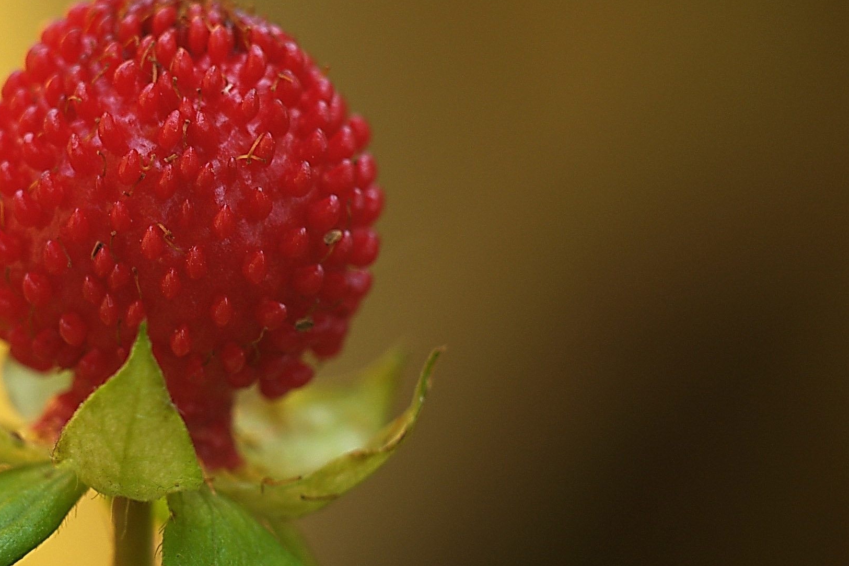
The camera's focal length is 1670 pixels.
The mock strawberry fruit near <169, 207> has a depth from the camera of 45 millimetres.
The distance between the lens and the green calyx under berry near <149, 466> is 44 millimetres.
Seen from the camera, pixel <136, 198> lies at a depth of 45 millimetres.
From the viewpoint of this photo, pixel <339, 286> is 48 millimetres away.
